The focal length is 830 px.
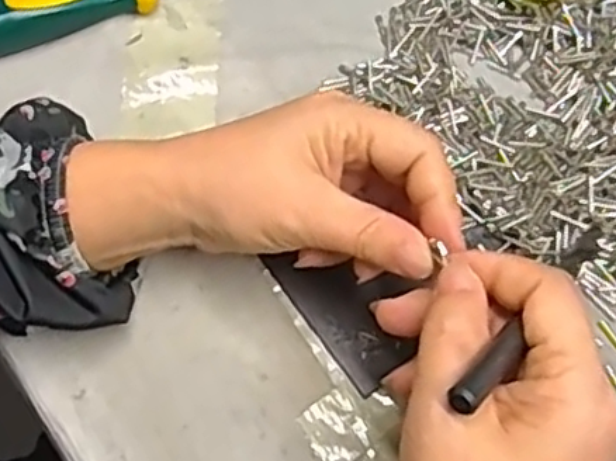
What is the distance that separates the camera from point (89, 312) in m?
0.309

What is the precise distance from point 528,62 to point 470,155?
0.226 ft

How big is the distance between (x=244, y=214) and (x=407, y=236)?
2.31 inches

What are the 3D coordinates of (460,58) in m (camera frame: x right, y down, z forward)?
(0.076, -0.086, 0.409)

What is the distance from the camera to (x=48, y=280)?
29.8 centimetres

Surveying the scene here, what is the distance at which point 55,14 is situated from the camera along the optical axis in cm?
38.9

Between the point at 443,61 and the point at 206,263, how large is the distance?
0.154 meters

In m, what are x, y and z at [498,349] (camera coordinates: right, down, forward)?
(0.058, 0.036, 0.262)

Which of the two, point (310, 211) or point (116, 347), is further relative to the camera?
point (116, 347)

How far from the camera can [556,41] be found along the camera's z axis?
16.19 inches

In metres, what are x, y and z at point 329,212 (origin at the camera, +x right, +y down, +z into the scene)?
(0.008, -0.007, 0.296)

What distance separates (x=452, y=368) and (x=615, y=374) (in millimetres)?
128

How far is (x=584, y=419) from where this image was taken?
245 mm

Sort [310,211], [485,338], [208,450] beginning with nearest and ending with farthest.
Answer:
[485,338]
[310,211]
[208,450]

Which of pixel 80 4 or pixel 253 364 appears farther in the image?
pixel 80 4

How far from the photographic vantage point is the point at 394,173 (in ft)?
0.993

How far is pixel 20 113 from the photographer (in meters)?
0.317

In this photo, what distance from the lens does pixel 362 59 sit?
1.332 feet

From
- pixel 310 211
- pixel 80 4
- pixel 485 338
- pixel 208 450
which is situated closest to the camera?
pixel 485 338

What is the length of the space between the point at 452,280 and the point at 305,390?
9.1cm

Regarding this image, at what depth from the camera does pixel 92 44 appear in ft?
1.309

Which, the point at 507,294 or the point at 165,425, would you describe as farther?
the point at 165,425
